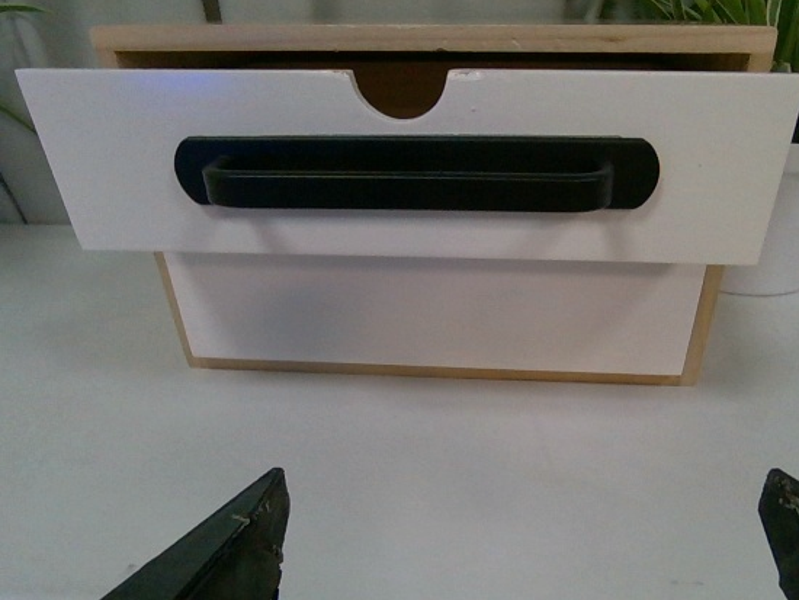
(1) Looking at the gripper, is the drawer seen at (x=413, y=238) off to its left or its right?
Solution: left
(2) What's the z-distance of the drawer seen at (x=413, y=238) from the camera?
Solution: 26.9 centimeters
